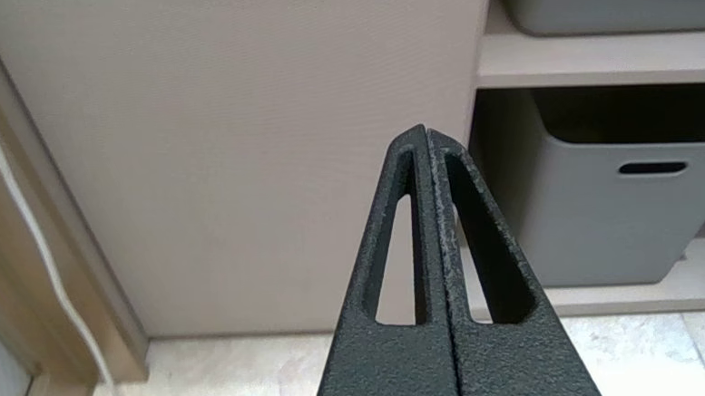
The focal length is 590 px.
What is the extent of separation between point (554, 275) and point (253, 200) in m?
0.461

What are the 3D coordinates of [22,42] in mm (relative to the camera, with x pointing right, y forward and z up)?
(-279, 500, 132)

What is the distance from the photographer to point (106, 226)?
682 mm

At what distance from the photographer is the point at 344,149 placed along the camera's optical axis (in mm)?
603

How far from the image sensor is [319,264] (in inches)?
29.70

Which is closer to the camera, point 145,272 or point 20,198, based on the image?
point 20,198

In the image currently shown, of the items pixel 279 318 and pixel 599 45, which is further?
pixel 279 318

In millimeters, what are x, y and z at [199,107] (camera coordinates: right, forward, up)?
(-144, 557, 86)

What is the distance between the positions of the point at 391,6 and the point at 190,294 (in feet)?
1.617

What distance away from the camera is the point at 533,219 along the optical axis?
30.12 inches

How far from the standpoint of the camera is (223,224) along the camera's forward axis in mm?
687

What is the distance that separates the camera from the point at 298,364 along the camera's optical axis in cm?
86.3

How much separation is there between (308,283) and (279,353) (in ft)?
0.501

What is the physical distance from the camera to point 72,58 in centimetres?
51.2

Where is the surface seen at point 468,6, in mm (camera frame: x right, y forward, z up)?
(97, 483, 160)

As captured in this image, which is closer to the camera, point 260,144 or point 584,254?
point 260,144

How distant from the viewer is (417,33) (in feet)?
1.640

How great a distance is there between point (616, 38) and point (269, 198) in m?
0.404

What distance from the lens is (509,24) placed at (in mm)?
609

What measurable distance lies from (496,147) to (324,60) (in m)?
0.403

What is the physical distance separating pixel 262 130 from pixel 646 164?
45.3 centimetres
